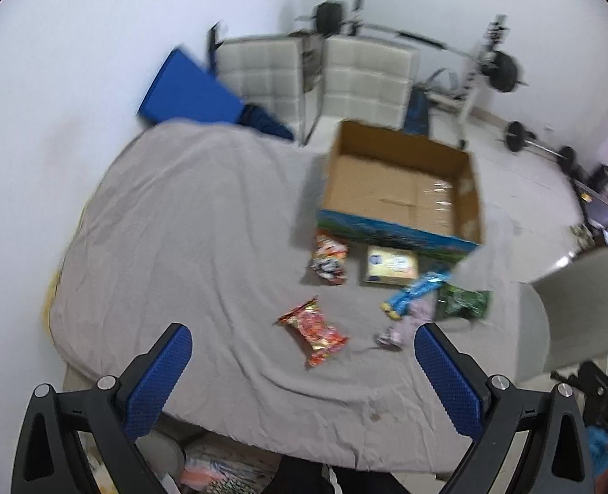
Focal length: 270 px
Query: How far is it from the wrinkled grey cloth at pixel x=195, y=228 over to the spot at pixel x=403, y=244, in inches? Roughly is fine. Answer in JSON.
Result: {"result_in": 18}
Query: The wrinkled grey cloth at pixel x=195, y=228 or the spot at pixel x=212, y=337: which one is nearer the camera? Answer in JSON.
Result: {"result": "spot at pixel x=212, y=337"}
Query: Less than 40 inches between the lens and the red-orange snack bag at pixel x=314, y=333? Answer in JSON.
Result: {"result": true}
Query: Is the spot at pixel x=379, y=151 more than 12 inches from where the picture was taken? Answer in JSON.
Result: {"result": true}
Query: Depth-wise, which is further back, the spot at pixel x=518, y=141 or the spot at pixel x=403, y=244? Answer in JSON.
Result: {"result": "spot at pixel x=518, y=141"}
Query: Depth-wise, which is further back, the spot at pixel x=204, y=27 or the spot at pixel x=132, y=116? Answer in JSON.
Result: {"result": "spot at pixel x=204, y=27"}
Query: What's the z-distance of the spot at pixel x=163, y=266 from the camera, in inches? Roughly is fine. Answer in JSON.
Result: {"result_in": 21}
